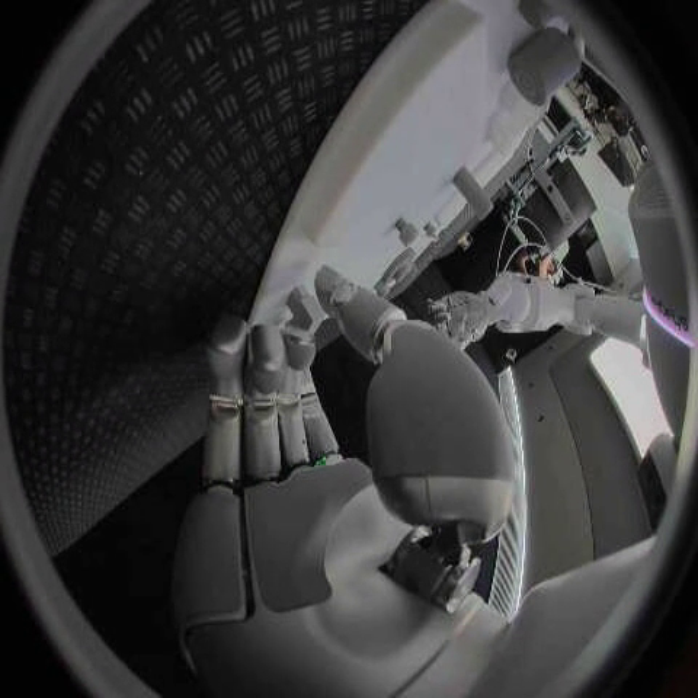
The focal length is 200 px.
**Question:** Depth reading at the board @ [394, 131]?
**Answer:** 0.054 metres

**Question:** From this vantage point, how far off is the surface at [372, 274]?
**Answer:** 0.248 metres

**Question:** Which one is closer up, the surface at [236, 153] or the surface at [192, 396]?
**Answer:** the surface at [236, 153]

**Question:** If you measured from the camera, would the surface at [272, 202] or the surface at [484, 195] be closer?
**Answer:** the surface at [272, 202]

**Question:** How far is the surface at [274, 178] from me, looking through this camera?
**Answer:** 0.062 metres

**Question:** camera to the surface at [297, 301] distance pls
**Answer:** 0.125 metres

